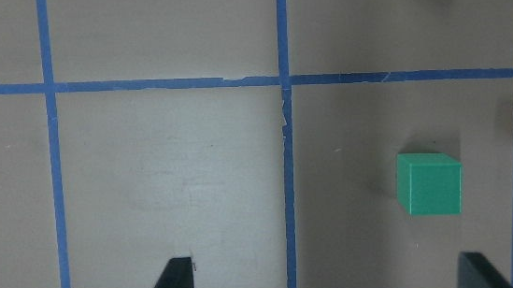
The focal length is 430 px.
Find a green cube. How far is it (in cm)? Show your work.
Location: (428, 177)
Edge pixels: (397, 184), (461, 184)
Size in the image = 461 - 397 = 64 px
Physical size ≈ 6.1 cm
Depth = focal length × physical size / size in the image = 430 × 6.1 / 64 = 41.0 cm
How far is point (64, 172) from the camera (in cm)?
45.0
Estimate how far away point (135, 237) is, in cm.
45.8
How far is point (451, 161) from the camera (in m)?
0.410
